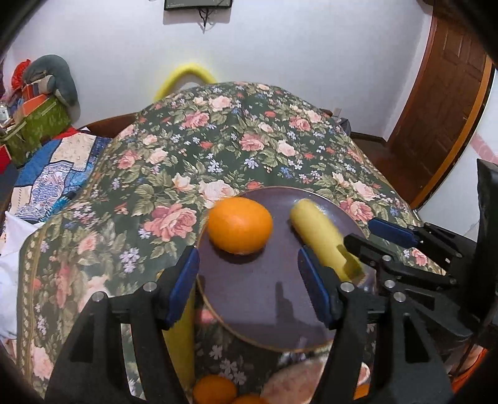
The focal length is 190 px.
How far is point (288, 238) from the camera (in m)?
0.208
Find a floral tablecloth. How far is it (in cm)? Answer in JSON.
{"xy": [218, 140], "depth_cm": 33.5}
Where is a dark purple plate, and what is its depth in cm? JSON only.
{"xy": [265, 298], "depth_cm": 16.1}
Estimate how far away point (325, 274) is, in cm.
8.3
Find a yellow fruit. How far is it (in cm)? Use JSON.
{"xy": [321, 236], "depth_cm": 17.9}
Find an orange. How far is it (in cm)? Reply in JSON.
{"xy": [240, 225], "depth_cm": 16.4}
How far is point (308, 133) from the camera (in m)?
0.417
